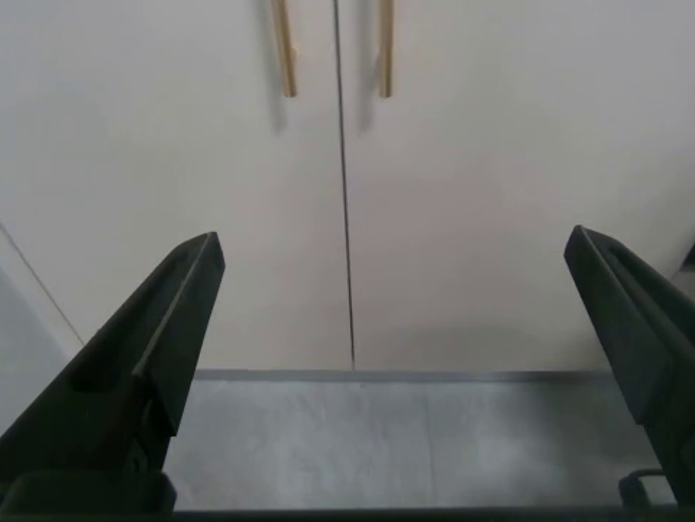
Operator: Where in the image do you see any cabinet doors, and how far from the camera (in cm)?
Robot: (481, 173), 43.6 cm
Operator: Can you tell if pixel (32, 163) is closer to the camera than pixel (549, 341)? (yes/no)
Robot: yes
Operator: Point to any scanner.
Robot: not in view
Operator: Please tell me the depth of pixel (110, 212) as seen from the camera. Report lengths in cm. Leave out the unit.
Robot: 48.3
